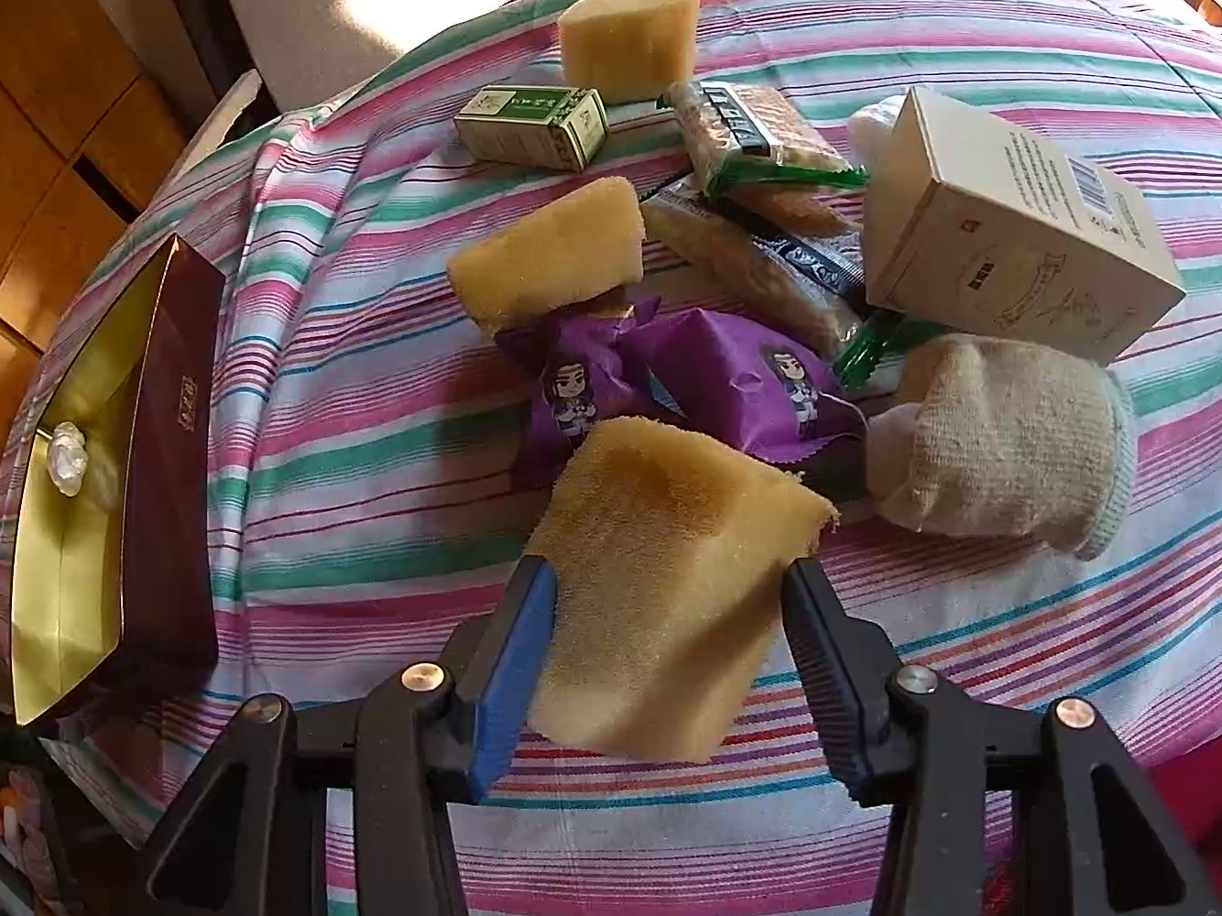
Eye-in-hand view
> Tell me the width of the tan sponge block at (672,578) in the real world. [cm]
Roughly 5.7 cm.
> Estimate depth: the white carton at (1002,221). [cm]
Roughly 11.8 cm.
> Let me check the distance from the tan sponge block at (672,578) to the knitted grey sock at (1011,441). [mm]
Roughly 86 mm.
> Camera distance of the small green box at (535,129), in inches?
Roughly 9.0 in.
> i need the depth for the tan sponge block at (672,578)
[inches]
Roughly 4.1 in.
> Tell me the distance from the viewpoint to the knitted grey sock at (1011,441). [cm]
Roughly 11.7 cm.
